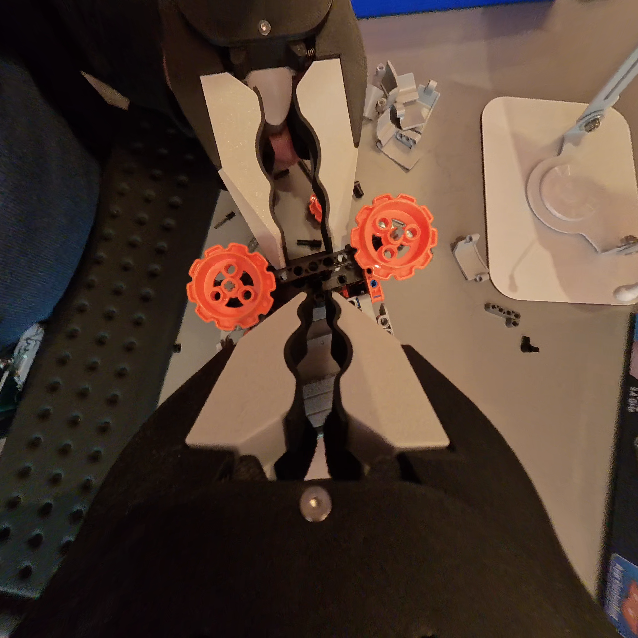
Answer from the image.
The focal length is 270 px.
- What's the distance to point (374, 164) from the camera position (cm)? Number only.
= 27.8
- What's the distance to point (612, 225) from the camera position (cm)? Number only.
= 27.7
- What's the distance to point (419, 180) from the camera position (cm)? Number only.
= 27.9
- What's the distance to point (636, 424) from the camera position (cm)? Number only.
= 24.0
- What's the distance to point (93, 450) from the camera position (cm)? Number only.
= 20.9
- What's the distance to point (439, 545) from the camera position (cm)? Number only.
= 4.5
